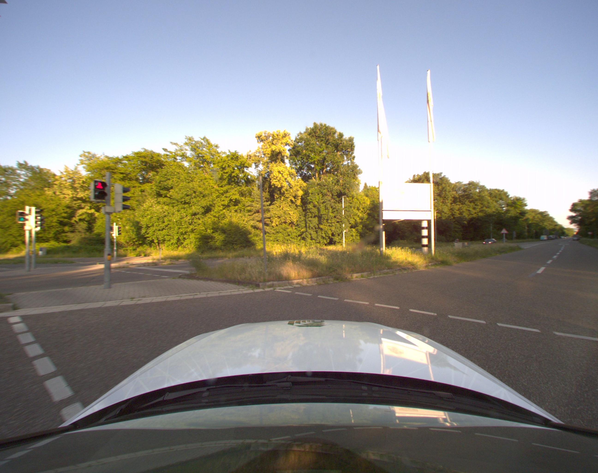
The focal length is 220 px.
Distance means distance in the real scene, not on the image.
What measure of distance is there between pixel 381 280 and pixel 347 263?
185cm

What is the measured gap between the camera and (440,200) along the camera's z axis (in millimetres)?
63962

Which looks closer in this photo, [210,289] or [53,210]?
[210,289]

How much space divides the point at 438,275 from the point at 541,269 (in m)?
6.59

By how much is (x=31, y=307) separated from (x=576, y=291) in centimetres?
1388

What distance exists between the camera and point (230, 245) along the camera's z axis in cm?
2846

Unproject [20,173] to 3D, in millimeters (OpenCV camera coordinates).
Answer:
(-52455, -11232, 41522)

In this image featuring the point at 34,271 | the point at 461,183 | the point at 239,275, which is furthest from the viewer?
the point at 461,183

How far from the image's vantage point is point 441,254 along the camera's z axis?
13.2 metres

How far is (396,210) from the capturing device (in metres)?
13.6

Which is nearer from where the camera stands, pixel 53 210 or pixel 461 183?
pixel 53 210

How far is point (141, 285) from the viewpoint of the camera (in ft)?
23.8

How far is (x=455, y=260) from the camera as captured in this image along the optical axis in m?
12.7

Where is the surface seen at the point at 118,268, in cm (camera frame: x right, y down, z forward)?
(-1103, 196, 1335)

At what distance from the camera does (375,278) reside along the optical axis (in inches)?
319

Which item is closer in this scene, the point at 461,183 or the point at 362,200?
the point at 362,200

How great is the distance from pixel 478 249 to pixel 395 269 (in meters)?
12.1

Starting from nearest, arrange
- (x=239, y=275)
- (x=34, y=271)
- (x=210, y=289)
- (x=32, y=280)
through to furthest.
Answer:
(x=210, y=289) < (x=239, y=275) < (x=32, y=280) < (x=34, y=271)

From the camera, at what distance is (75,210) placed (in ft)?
118

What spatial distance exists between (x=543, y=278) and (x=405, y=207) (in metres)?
6.37

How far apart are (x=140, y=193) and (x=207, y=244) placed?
10.3m

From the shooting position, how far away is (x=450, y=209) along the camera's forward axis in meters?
68.0

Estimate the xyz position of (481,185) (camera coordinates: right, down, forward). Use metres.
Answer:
(54.36, -15.05, 68.21)
